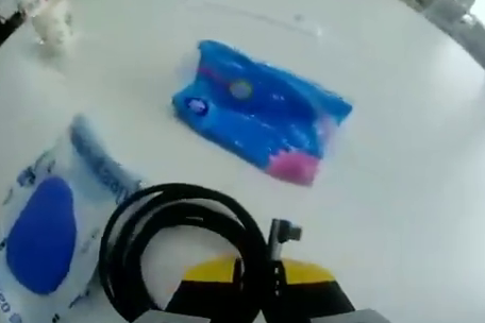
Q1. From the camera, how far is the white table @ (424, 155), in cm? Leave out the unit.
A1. 20.6

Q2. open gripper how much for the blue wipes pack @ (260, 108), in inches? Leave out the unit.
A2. 2.9

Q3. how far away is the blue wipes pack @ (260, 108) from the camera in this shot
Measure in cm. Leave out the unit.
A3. 17.5

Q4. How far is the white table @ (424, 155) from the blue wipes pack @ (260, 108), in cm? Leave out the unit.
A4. 19.3

